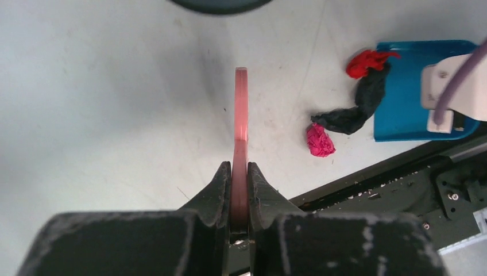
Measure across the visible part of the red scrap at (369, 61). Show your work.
Real span ≈ 6.2 cm
Opposite edges: (346, 70), (393, 52)
Span in the image = √((393 − 346)² + (70 − 52)²) = 50 px
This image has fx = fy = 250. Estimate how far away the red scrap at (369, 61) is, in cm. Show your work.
Distance from the camera = focal length × real span ÷ span in the image = 250 × 6.2 ÷ 50 = 31.0 cm
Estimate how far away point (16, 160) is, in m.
0.322
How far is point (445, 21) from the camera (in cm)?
31.7
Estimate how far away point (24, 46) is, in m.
0.307
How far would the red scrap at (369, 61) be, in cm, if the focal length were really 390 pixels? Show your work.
Distance from the camera = focal length × real span ÷ span in the image = 390 × 6.2 ÷ 50 = 48.4 cm
